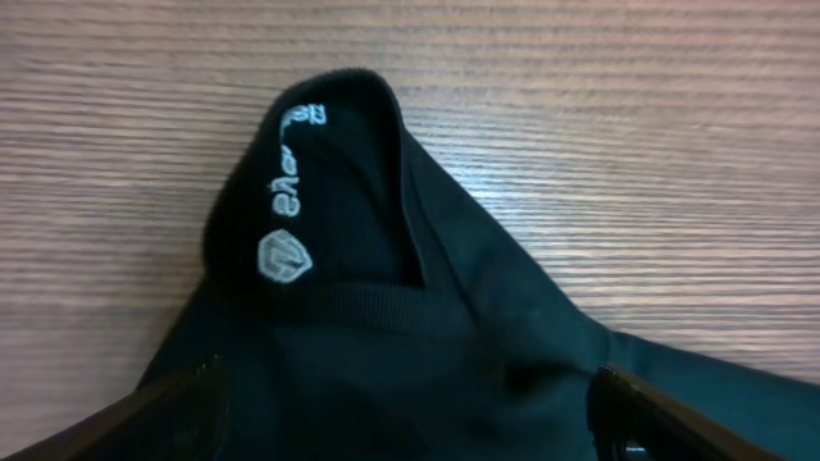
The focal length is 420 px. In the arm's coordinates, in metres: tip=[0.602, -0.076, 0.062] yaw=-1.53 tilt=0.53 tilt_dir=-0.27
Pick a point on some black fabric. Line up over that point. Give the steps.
Black fabric: pixel (419, 354)
Going straight down, the gripper lands at: (380, 331)
Error right in the image ≈ 0.015 m
Error up in the image ≈ -0.010 m
Image right, in the arm's axes = (cos(yaw), sin(yaw)) = (cos(-1.53), sin(-1.53)) = (0.041, -0.999)
Image up, in the arm's axes = (-sin(yaw), cos(yaw)) = (0.999, 0.041)
Move = error right * image right + error up * image up = 0.015 * (0.041, -0.999) + (-0.010) * (0.999, 0.041) = (-0.009, -0.015) m
New position = tip + move = (0.602, -0.076) + (-0.009, -0.015) = (0.593, -0.091) m
Length of the move = sqrt((-0.009)^2 + (-0.015)^2) = 0.017 m
Lined up before moving (within 0.02 m)? 0.017 < 0.02, so yes
